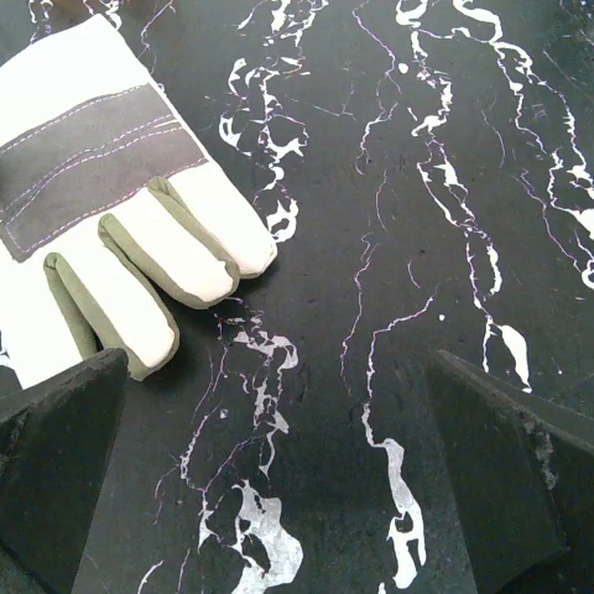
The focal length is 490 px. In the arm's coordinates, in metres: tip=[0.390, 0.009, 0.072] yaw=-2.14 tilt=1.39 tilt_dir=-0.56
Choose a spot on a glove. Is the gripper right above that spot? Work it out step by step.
Glove: pixel (84, 188)
Going straight down, the gripper lands at: (288, 420)
Gap right in the image ≈ -0.106 m
Gap up in the image ≈ 0.120 m
Image right, in the arm's axes = (cos(yaw), sin(yaw)) = (cos(-2.14), sin(-2.14)) = (-0.539, -0.842)
Image up, in the arm's axes = (-sin(yaw), cos(yaw)) = (0.842, -0.539)
Move = gap right × image right + gap up × image up = -0.106 × (-0.539, -0.842) + 0.120 × (0.842, -0.539) = (0.158, 0.025) m
Goal = tip + move = (0.390, 0.009) + (0.158, 0.025) = (0.548, 0.034) m
Length of the move = √(0.158² + 0.025²) = 0.160 m
Lined up (within 0.02 m)? 0.160 ≥ 0.02, so no
